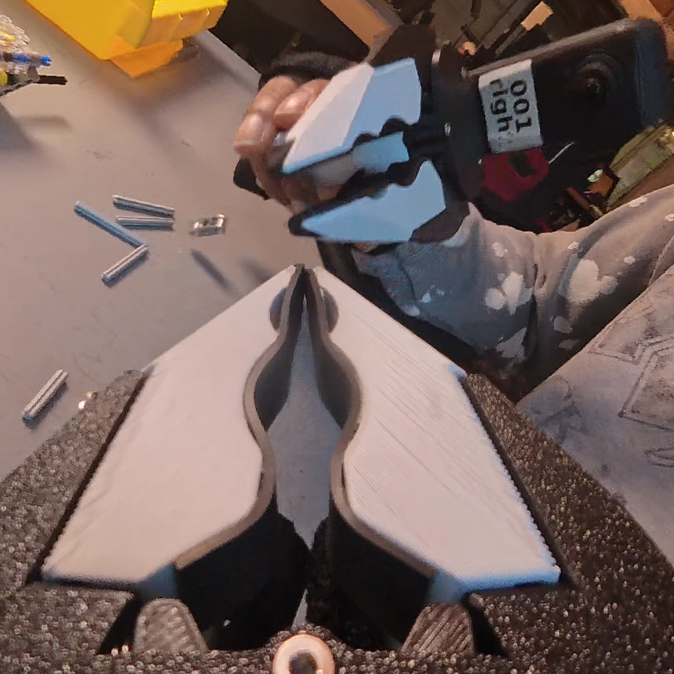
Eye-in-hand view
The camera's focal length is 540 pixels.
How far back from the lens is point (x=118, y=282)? 9.9in
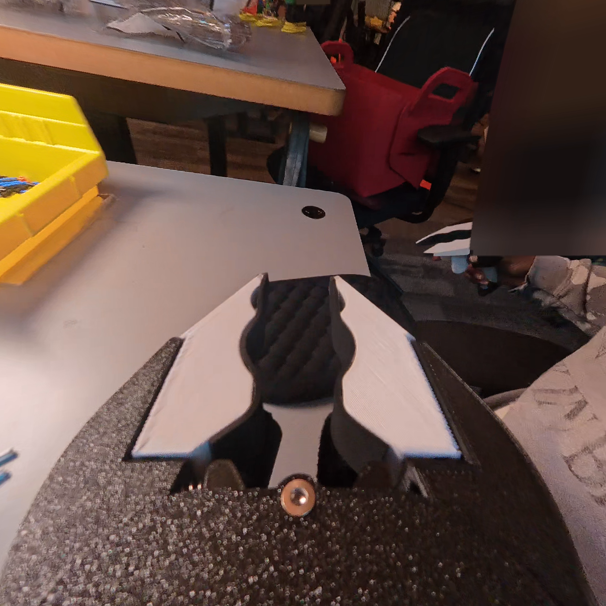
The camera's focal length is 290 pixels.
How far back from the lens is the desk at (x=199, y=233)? 14.2in
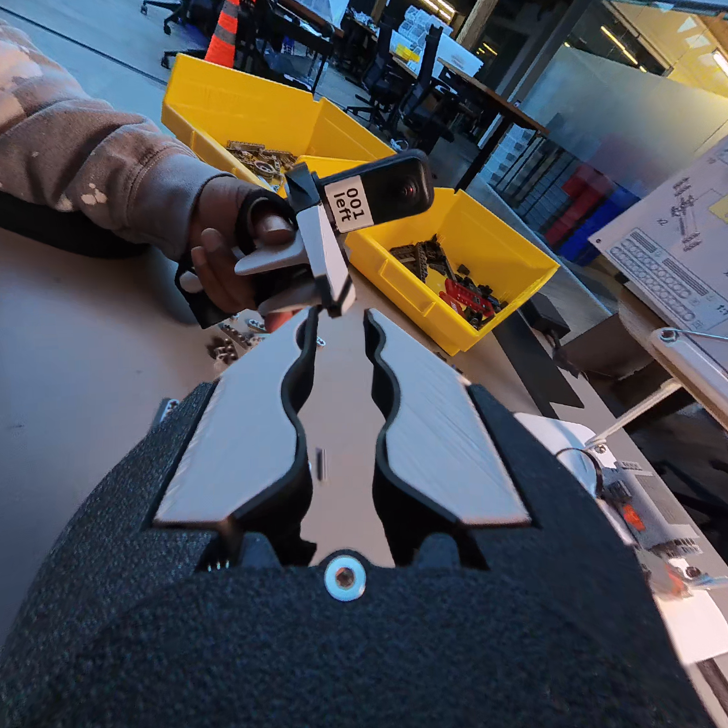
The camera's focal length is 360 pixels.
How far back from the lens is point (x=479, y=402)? 3.6in
